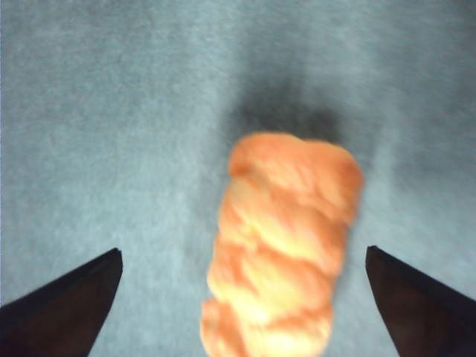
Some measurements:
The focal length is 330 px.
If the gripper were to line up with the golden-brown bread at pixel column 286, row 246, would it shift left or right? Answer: right
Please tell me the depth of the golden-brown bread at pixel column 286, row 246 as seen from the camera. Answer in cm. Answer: 13
